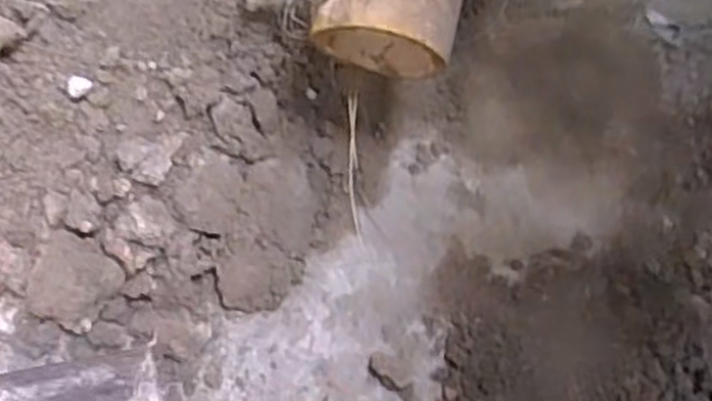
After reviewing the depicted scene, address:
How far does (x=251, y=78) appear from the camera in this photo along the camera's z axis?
0.502 metres

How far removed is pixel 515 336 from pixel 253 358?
16.3cm

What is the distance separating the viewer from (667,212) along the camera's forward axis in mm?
569

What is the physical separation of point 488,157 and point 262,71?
16.2 centimetres

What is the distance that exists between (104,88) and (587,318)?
33.4cm

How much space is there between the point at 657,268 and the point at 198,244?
0.978 ft

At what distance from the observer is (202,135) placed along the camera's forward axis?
0.491 m

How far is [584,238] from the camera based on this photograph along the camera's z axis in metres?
0.553

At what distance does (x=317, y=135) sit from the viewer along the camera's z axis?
20.33 inches

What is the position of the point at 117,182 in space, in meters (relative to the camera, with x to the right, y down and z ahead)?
(-0.142, -0.011, 0.459)

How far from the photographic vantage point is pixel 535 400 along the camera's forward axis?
1.644ft

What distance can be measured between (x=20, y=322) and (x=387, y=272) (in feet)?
0.756

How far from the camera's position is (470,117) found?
21.50 inches

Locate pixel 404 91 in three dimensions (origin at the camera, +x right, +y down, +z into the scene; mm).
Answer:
(28, -71, 533)

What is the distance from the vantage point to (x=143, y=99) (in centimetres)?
49.0

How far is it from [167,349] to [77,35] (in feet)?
0.666

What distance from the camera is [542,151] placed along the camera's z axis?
0.558 m

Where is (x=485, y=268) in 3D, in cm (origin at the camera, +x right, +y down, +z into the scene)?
(8.1, 4.4, 53.7)
